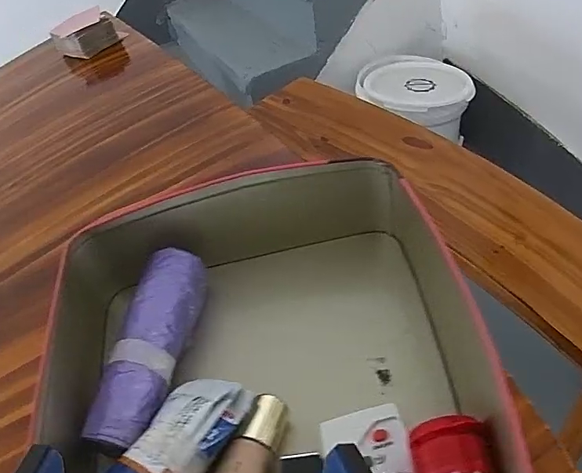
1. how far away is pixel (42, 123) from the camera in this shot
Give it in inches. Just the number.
18.9
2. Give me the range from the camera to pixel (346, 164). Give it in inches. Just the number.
9.5
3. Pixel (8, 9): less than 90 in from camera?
yes
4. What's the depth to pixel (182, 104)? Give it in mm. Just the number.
428
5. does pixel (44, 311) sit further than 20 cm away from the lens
yes
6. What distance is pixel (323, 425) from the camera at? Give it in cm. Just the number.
18.8
